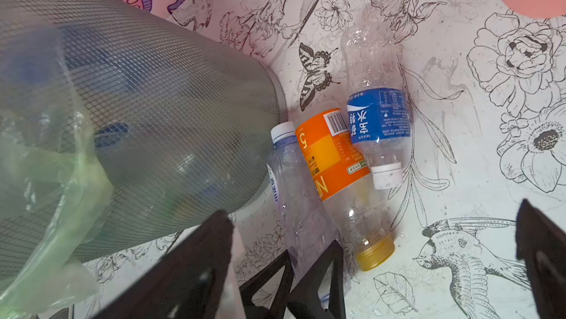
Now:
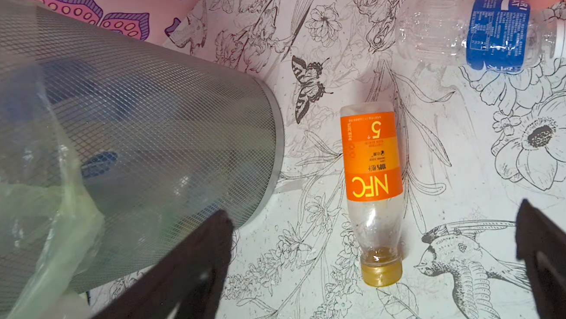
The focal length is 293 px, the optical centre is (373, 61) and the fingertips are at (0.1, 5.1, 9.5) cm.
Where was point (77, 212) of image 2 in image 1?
[89, 181]
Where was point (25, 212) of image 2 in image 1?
[38, 177]
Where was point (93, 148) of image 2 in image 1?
[107, 118]
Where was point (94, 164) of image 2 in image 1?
[106, 134]
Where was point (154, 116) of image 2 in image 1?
[165, 91]
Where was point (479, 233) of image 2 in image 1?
[480, 230]
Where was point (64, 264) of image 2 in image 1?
[72, 233]
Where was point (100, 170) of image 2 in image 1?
[112, 140]
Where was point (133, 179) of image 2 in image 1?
[141, 153]
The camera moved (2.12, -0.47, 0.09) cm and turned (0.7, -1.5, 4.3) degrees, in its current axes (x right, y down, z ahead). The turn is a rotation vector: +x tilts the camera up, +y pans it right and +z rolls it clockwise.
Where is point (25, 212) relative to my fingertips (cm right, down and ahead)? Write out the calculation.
In image 1: (38, 177)
Lens distortion: small
Corrected for the turn = (38, 177) rotated by (-0.7, 1.5, -4.3) degrees = (63, 202)
Shift in x = 63 - 25 = 38 px
Pixels from centre = 63 - 373 = -310 px
Depth = (focal length * move right - pixels from centre * move ahead) / shift = (293 * 2.12 - (-310) * 0.09) / 38 = (621.16 - (-27.9)) / 38 = 649.06 / 38 = 17.1 cm
Right of the camera ≈ -20.4 cm
Down from the camera ≈ 8.3 cm
Offset = (right, down, depth) - fingertips = (-20.4, 8.3, 17.1) - (0.1, 5.1, 9.5) = (-20.5, 3.2, 7.6) cm
Is that point where the fingertips would close? no
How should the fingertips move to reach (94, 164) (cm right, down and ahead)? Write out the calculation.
In image 1: (106, 134)
Lens distortion: small
Corrected for the turn = (106, 134) rotated by (-0.7, 1.5, -4.3) degrees = (125, 155)
Shift in x = 125 - 94 = 31 px
Pixels from centre = 125 - 373 = -248 px
Depth = (focal length * move right - pixels from centre * move ahead) / shift = (293 * 2.12 - (-248) * 0.09) / 31 = (621.16 - (-22.32)) / 31 = 643.48 / 31 = 20.8 cm
Right of the camera ≈ -19.9 cm
Down from the camera ≈ 6.9 cm
Offset = (right, down, depth) - fingertips = (-19.9, 6.9, 20.8) - (0.1, 5.1, 9.5) = (-20.0, 1.8, 11.3) cm
Is that point where the fingertips would close? no
